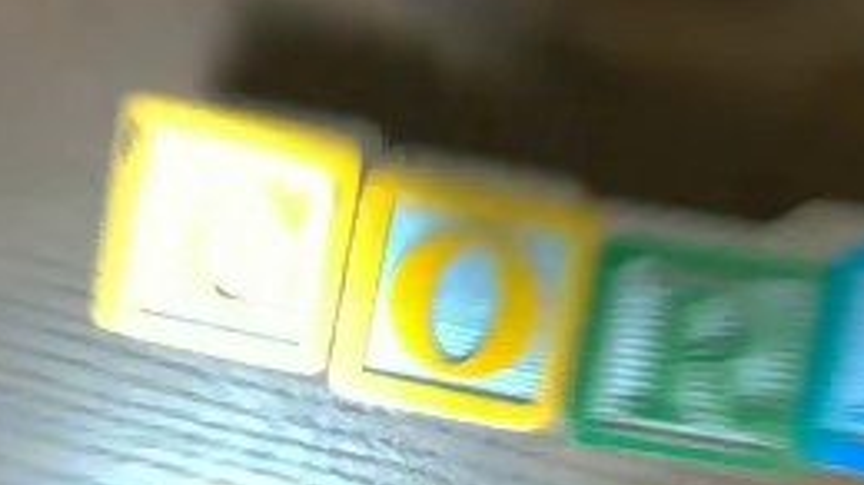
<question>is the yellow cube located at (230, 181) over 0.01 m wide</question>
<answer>Yep</answer>
